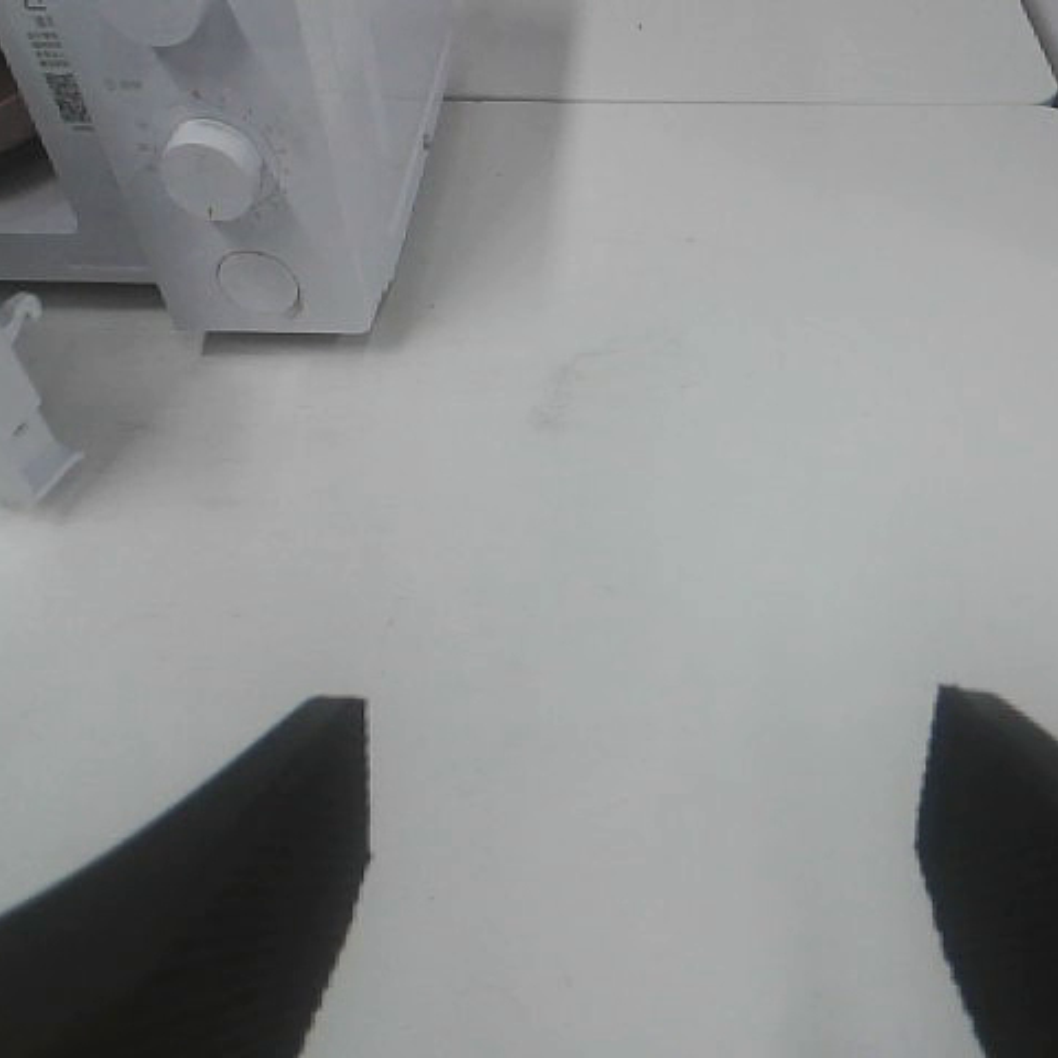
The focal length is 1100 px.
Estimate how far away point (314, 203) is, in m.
0.472
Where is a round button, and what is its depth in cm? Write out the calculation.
Pixel: (256, 281)
Edges: (219, 283), (298, 283)
Size in the image = 298 - 219 = 79 px
True size: about 3.5 cm
Depth = focal length * true size / size in the image = 1100 * 3.5 / 79 = 48.7 cm
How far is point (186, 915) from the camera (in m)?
0.076
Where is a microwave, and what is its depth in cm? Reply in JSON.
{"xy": [221, 153], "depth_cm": 43.8}
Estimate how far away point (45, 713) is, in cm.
40.7
